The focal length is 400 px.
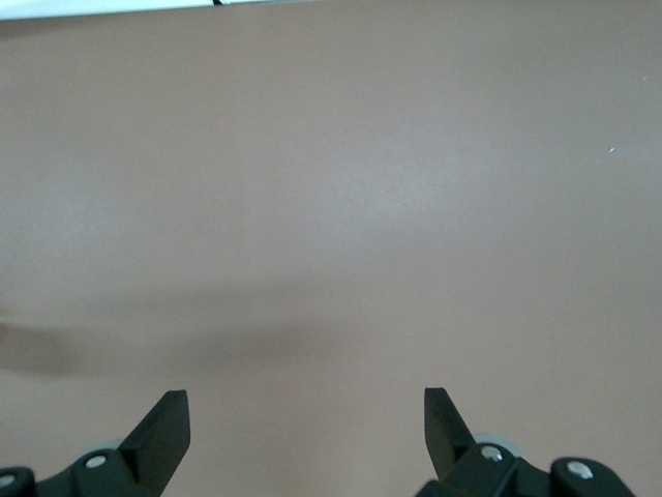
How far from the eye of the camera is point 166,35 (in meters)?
0.617

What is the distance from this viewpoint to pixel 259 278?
0.640 metres

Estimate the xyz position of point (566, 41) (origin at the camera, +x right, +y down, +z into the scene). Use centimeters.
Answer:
(36.4, -32.5, 61.9)

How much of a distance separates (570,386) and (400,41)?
2.033 ft

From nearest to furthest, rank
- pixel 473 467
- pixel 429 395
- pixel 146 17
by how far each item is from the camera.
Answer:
pixel 473 467 < pixel 429 395 < pixel 146 17

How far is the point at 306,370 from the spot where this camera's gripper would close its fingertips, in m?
0.505

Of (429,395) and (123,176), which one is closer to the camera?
(429,395)

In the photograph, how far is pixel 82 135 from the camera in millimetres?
625

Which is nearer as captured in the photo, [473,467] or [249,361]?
[473,467]

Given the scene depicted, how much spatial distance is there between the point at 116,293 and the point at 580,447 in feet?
2.635

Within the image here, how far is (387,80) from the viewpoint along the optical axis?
623 millimetres

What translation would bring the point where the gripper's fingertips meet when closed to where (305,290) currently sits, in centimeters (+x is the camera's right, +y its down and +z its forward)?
(-3.3, 0.5, 47.8)

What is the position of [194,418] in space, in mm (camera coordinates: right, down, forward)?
(-227, 276, 651)

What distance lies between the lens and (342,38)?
2.030 ft

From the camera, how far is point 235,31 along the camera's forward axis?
0.617 metres

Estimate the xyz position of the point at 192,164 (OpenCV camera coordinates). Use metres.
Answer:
(-0.221, -0.136, 0.629)

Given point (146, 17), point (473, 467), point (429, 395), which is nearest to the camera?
point (473, 467)

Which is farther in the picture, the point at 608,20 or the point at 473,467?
the point at 608,20

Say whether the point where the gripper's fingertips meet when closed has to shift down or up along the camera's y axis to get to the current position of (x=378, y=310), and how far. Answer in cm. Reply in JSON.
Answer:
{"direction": "down", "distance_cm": 3.6}

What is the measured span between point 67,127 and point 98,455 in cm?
67.5

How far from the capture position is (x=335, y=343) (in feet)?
2.121

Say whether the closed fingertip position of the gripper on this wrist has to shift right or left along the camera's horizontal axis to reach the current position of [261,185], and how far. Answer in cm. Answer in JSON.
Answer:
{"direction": "left", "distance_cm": 10.3}

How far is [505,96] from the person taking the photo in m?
0.625

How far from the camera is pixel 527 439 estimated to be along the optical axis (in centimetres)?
65.8

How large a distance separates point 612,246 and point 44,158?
918 mm

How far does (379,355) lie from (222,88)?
0.490 meters

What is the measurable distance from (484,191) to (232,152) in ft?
1.324
